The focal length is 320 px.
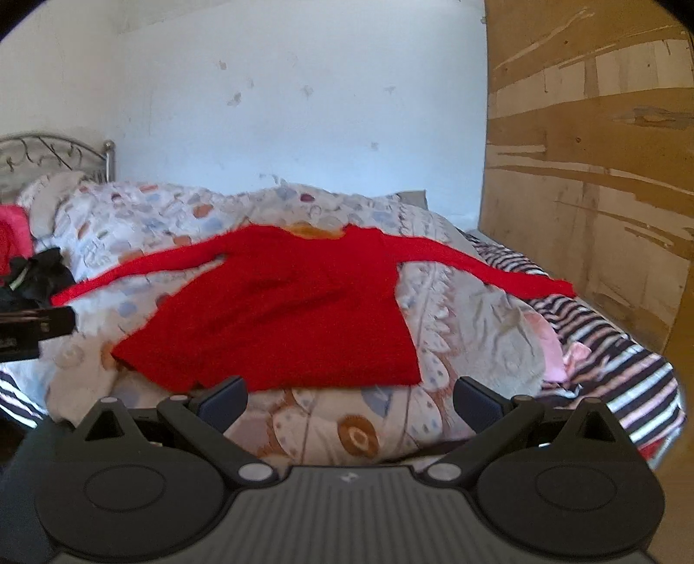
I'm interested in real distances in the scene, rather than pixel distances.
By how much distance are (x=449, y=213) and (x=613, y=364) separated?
146.9cm

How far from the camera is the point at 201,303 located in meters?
0.426

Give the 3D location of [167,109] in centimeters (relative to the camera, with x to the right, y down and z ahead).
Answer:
(-110.6, -116.7, 144.6)

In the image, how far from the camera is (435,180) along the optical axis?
161.4cm

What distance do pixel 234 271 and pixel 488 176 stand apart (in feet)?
4.885

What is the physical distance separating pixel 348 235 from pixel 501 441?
0.696 meters

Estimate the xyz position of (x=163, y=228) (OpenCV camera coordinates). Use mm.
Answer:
(-520, -204, 767)

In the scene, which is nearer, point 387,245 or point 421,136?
point 387,245

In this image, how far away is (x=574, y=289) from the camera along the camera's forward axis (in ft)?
2.707

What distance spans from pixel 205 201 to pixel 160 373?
0.701 metres

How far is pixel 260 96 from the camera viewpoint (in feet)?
4.765

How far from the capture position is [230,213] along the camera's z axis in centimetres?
81.1

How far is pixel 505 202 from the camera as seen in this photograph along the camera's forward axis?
1.327 m

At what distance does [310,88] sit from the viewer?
1.439 metres

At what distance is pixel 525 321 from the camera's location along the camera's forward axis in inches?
15.67

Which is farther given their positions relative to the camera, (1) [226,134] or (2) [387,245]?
(1) [226,134]

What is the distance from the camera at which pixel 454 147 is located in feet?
5.047

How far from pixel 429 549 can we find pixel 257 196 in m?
0.947

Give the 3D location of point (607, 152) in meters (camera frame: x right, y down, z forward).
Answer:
(0.720, -0.420, 0.611)

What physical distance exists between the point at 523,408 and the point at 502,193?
1.558 meters

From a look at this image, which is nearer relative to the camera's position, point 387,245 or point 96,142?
point 387,245

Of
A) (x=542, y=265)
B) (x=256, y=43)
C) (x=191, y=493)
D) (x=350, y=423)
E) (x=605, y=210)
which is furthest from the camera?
(x=256, y=43)

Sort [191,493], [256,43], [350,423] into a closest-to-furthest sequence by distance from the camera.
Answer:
[191,493], [350,423], [256,43]
